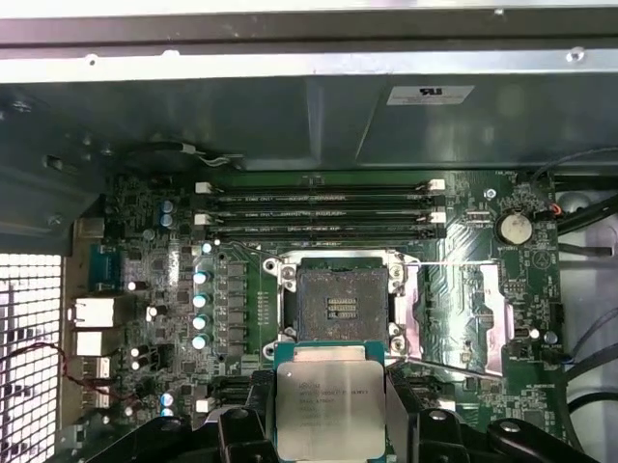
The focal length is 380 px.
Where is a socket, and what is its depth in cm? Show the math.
Pixel: (340, 307)
Opposite edges: (297, 305), (388, 305)
Size in pixels = 388 - 297 = 91 px
Physical size ≈ 5.8 cm
Distance = focal length × physical size / size in pixels = 380 × 5.8 / 91 = 24.2 cm
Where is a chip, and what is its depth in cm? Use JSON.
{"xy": [330, 410], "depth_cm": 15.0}
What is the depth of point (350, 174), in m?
0.255
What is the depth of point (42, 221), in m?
0.189
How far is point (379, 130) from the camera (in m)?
0.187
